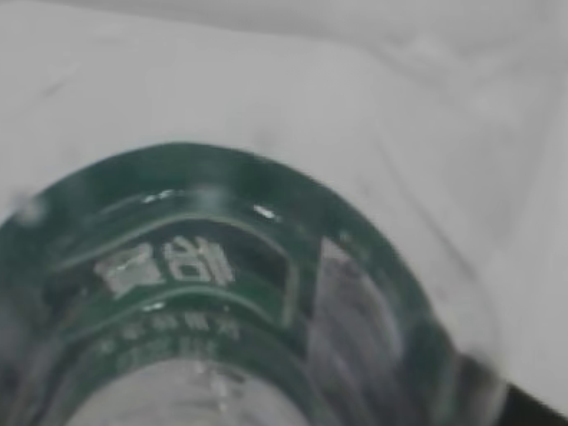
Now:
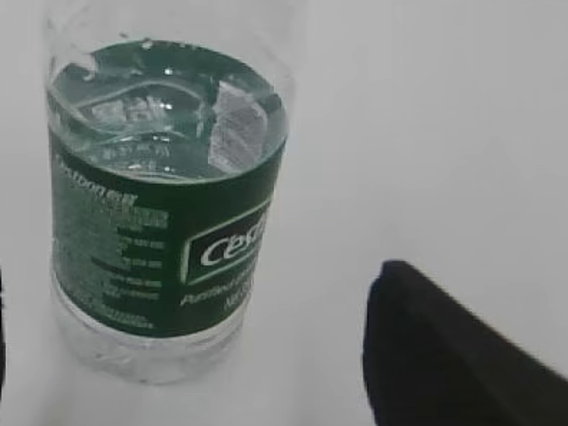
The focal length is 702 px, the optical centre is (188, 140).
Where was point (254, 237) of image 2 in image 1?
out of view
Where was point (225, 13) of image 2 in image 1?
[293, 119]
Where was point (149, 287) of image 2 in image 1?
out of view
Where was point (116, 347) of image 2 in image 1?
out of view
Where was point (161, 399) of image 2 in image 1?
out of view
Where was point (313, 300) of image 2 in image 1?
out of view
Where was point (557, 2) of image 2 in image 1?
out of view
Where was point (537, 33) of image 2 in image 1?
out of view
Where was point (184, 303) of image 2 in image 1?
out of view
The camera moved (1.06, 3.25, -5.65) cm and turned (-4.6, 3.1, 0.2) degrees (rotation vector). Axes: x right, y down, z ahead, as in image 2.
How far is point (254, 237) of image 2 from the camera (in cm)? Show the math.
In image 1: out of view, so can't triangulate
Depth by eye ≈ 17.7 cm
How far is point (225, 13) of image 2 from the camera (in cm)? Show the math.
In image 1: (293, 119)
Lens distortion: small
With the camera's turn undone = (293, 119) rotated by (4.6, -3.1, -0.2) degrees = (255, 62)
Shift in y = 62 - 13 = 49 px
Pixels from centre = 62 - 140 = -78 px
Depth = (focal length * move down - pixels from centre * move ahead) / shift = (702 * 3.25 - (-78) * (-5.65)) / 49 = (2281.5 - 440.7) / 49 = 1840.8 / 49 = 37.6 cm
